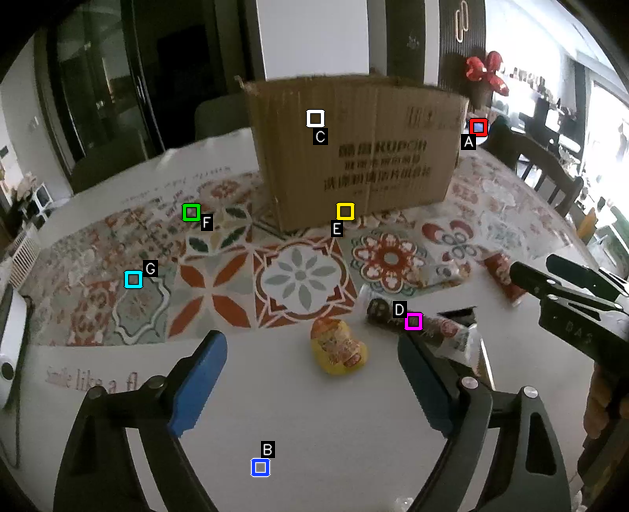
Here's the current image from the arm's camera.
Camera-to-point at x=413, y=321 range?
165 millimeters.

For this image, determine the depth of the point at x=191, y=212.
315 millimeters.

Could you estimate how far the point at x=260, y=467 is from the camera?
119 millimeters.

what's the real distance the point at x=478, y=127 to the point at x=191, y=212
2614 millimeters.

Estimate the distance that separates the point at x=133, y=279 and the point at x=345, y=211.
268 millimeters.

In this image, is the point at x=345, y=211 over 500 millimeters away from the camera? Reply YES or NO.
NO.

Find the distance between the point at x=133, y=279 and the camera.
238 millimeters.

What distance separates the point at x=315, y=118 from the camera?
171 millimeters.

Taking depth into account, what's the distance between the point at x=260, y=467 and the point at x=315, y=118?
264 millimeters.

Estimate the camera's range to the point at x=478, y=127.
1660 millimeters.

